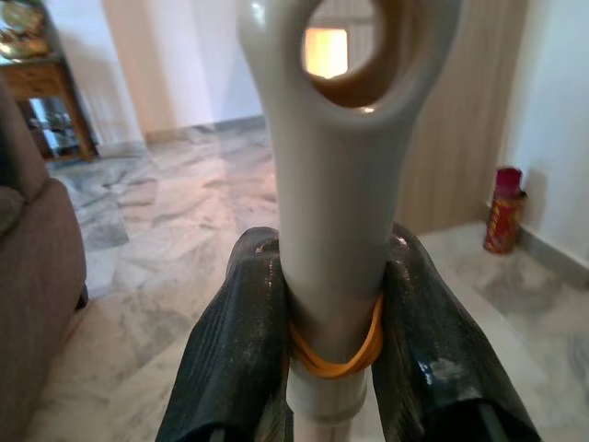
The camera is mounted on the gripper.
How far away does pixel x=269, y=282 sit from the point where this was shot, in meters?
~0.065 m

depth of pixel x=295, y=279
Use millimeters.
~68 mm

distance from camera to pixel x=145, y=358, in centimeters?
~107.1 cm

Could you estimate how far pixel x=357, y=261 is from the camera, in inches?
~2.5 in

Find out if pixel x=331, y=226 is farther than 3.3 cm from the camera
yes

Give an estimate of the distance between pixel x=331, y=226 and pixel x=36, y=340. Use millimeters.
~1075 mm

